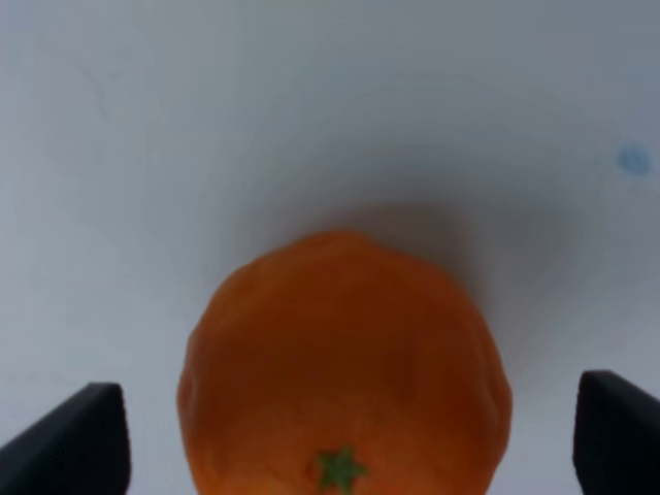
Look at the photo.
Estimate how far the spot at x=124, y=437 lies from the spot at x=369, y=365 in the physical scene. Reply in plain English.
Straight-line distance, the spot at x=369, y=365 to the spot at x=124, y=437: 0.049 metres.

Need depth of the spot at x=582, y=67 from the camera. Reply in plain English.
The range from the camera to the spot at x=582, y=67 is 0.149 metres.

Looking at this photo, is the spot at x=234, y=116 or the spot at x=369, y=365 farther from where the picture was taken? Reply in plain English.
Comparing how far the spot at x=234, y=116 and the spot at x=369, y=365 are from the camera, the farther is the spot at x=234, y=116.

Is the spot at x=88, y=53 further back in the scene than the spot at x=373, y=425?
Yes

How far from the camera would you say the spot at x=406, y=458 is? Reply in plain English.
From the lens, the spot at x=406, y=458 is about 0.107 metres away.

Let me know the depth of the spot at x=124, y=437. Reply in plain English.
In this image, the depth of the spot at x=124, y=437 is roughly 0.118 metres.

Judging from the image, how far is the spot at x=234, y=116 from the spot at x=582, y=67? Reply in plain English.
The distance from the spot at x=234, y=116 to the spot at x=582, y=67 is 0.085 metres.

